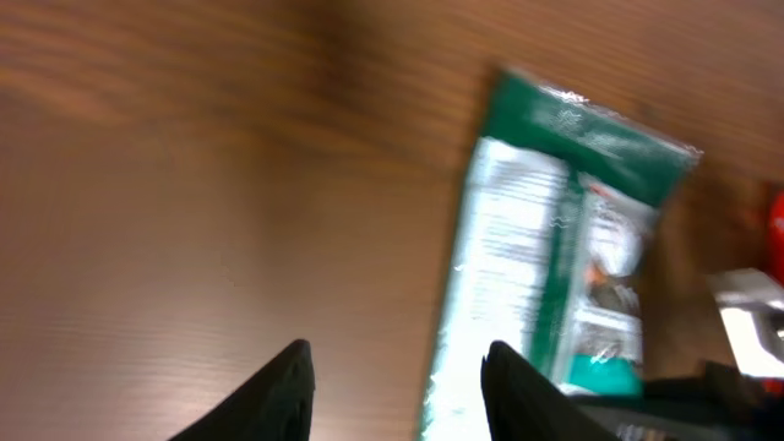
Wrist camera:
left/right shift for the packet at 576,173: right 11.7 centimetres
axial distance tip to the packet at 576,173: 17.4 centimetres
